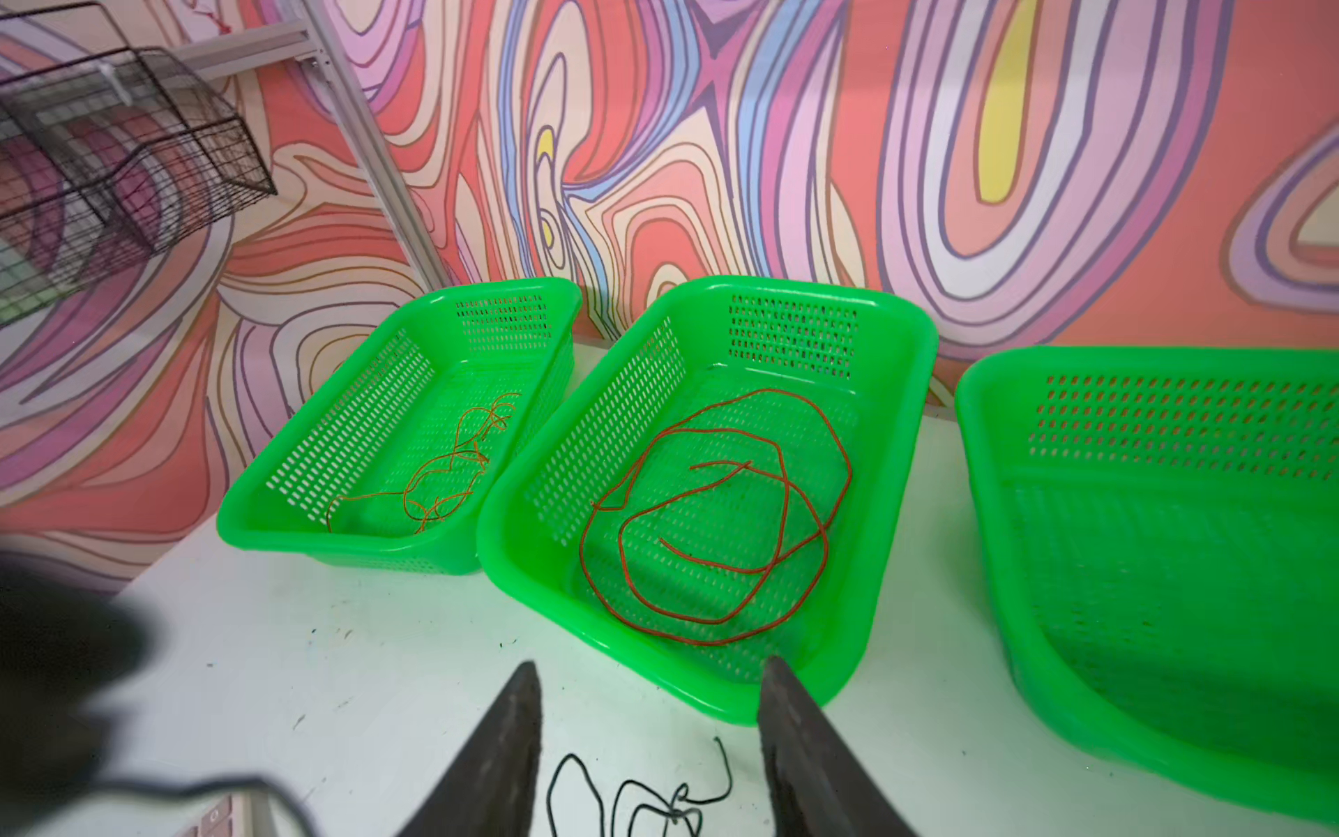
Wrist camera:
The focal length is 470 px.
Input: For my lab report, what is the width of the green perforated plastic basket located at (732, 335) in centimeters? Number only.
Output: 27.0
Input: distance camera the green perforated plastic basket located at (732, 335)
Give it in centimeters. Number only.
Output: 54.2
